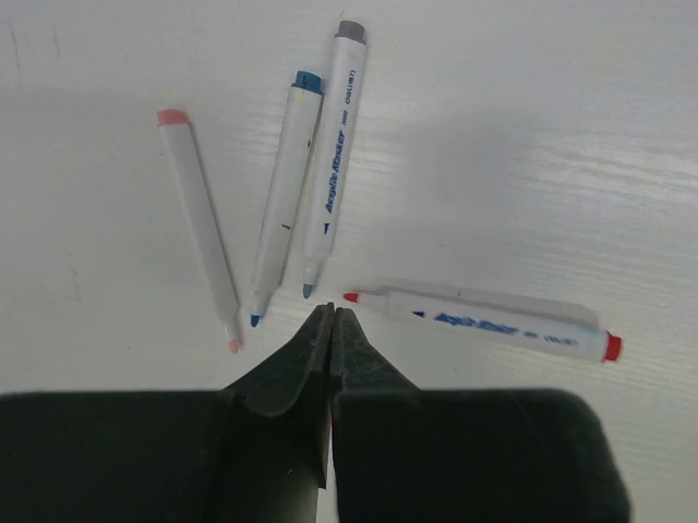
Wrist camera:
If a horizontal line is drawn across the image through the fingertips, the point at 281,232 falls above it.
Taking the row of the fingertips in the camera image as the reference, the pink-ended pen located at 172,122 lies above it.
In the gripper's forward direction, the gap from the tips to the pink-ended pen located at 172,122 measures 7.9 cm.
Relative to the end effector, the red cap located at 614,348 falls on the right.
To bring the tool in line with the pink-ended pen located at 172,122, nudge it left.
